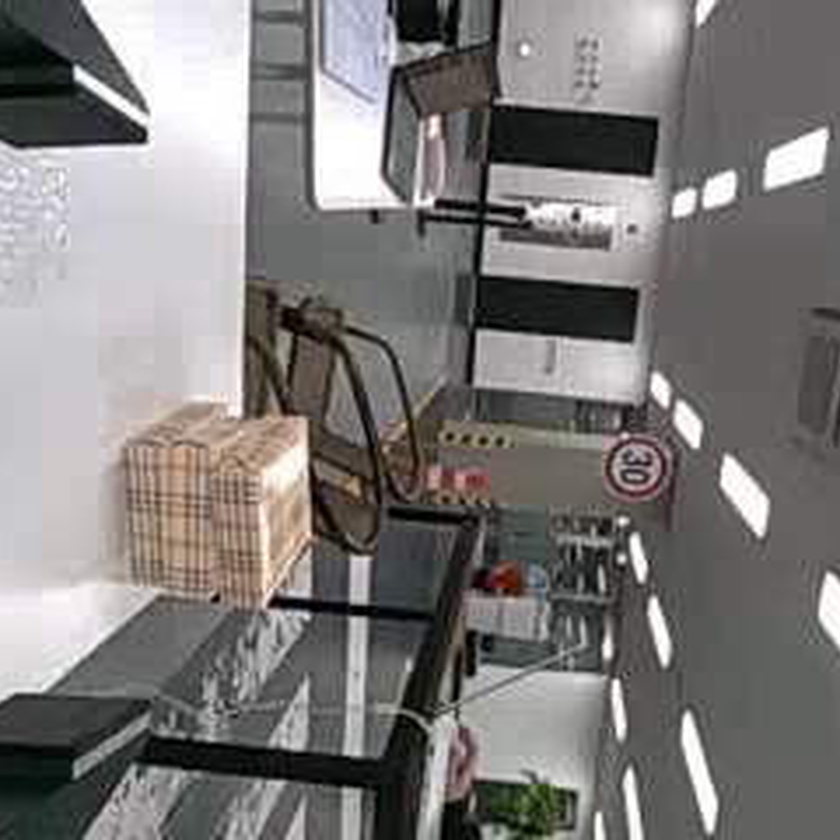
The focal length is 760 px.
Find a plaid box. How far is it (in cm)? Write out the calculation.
Location: (264, 512)
Edges: (262, 421), (262, 607)
Size in the image = 607 − 421 = 186 px
Real size ≈ 12.8 cm
Distance from the camera = focal length × real size / size in the image = 760 × 12.8 / 186 = 52.3 cm
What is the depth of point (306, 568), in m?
3.800
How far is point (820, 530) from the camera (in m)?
4.213
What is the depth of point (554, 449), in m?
8.075
